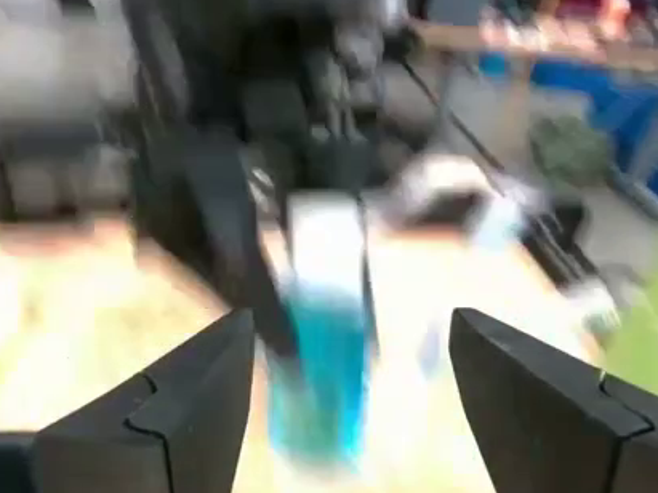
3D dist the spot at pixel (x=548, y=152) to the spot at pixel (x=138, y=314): 2848 mm
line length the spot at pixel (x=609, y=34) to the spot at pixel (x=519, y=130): 1102 mm
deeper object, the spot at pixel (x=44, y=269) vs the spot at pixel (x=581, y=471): the spot at pixel (x=44, y=269)
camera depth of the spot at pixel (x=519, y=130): 3429 mm
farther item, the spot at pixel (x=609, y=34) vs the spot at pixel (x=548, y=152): the spot at pixel (x=548, y=152)
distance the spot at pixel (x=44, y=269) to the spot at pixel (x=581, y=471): 473 mm
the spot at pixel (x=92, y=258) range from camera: 467 mm
